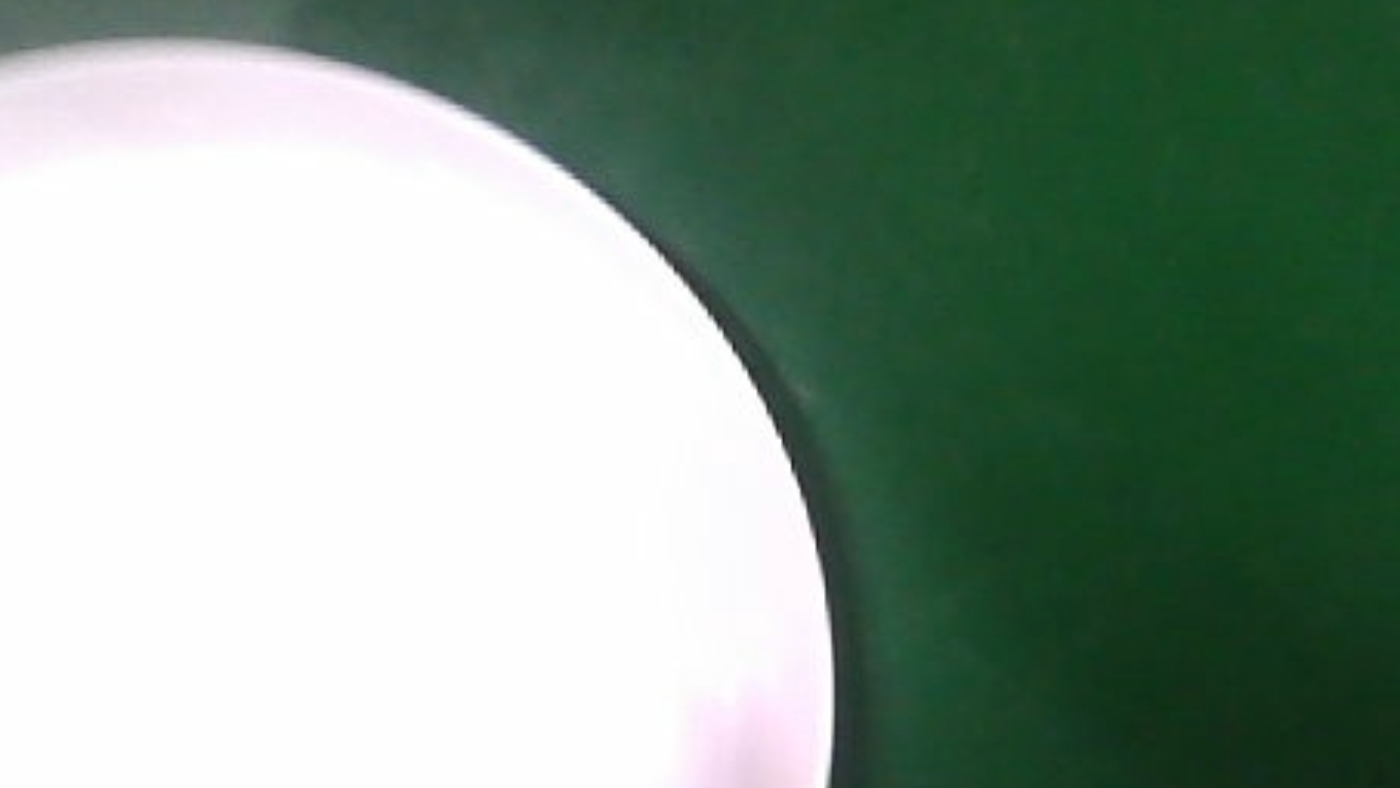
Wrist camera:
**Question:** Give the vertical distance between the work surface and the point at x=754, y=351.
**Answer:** about 0 centimetres

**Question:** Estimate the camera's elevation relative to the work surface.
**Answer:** about 23 centimetres

